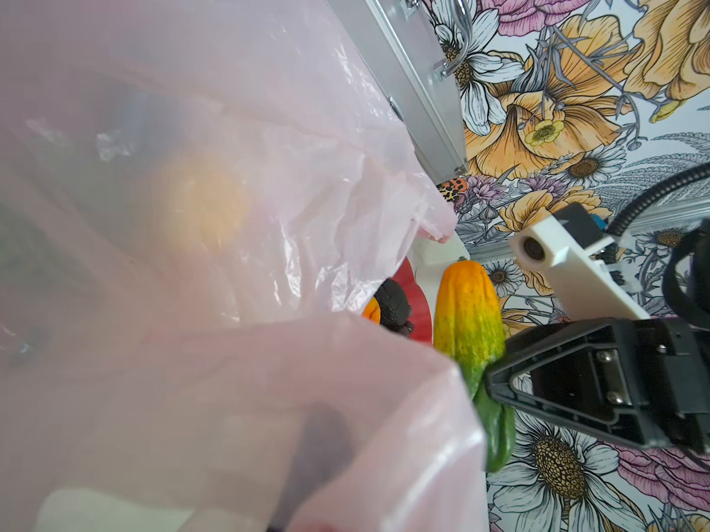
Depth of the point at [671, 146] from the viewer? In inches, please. 26.0
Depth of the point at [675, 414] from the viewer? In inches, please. 7.2
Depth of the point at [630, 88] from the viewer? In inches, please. 22.5
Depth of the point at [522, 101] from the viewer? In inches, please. 23.8
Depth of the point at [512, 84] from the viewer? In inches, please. 22.7
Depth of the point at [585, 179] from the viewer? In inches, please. 29.2
